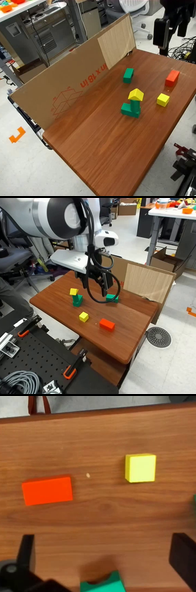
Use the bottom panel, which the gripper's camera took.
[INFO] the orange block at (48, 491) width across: 3 centimetres
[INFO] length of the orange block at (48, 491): 6 centimetres
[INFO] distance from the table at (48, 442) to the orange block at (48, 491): 7 centimetres
